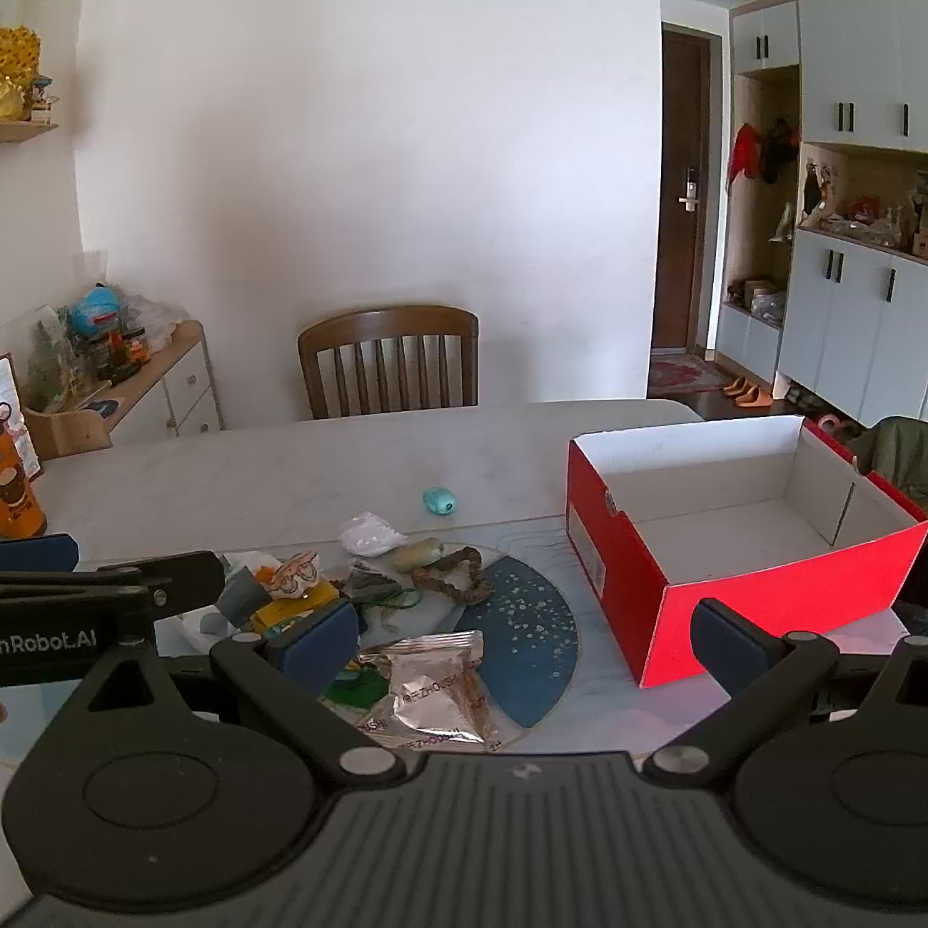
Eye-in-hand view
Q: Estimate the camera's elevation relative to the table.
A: about 13.2 inches
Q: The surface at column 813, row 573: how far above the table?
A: about 3.7 inches
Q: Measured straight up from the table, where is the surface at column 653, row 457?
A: about 3.0 inches
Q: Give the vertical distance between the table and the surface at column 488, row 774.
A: about 10.9 inches
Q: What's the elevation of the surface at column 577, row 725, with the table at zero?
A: about 0.0 inches
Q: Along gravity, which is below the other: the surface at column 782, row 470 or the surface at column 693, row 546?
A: the surface at column 693, row 546
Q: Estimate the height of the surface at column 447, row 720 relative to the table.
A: about 0.9 inches
